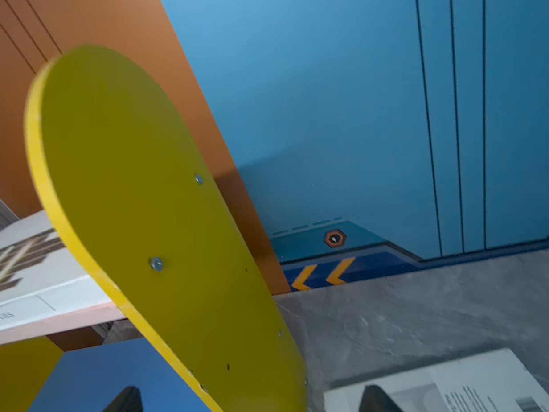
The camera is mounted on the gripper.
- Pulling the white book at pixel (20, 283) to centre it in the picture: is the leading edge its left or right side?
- right
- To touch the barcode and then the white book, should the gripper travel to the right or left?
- left
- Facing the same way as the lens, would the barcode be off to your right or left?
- right
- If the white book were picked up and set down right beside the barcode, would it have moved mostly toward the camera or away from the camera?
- away from the camera
